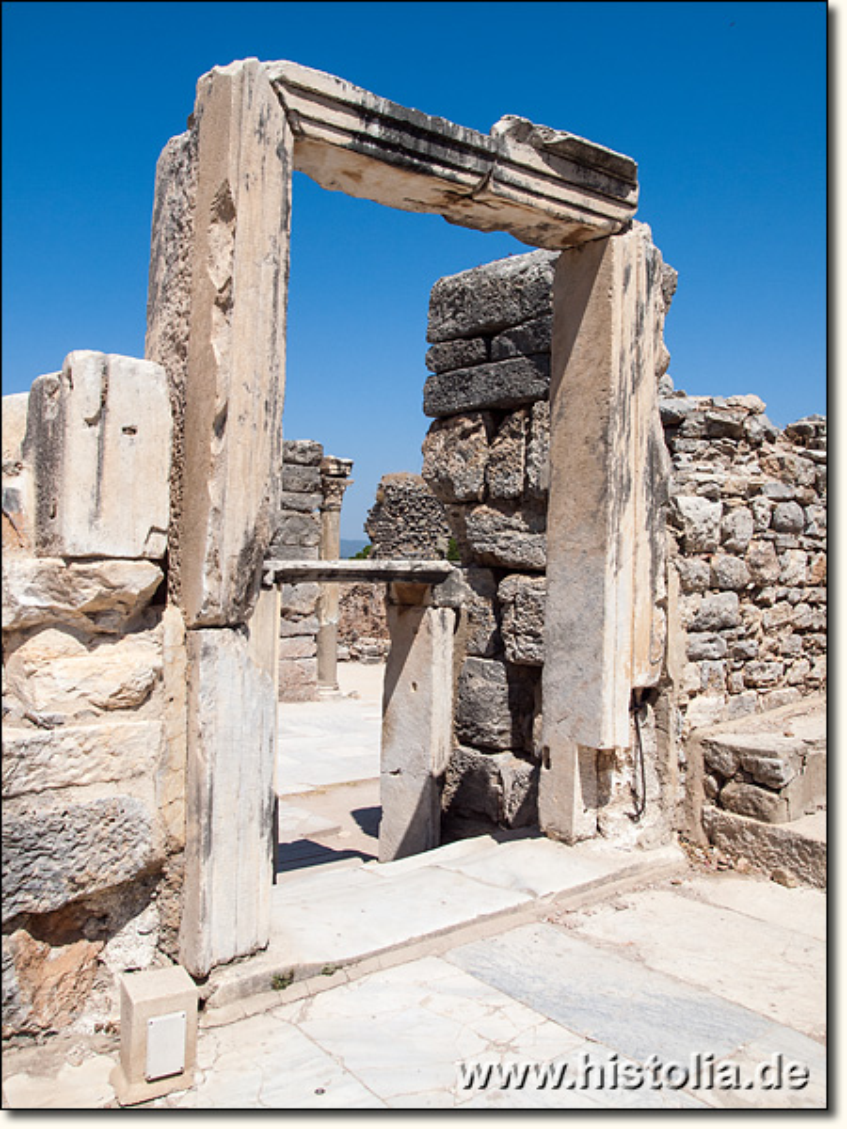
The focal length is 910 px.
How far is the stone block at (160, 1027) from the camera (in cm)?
245.9
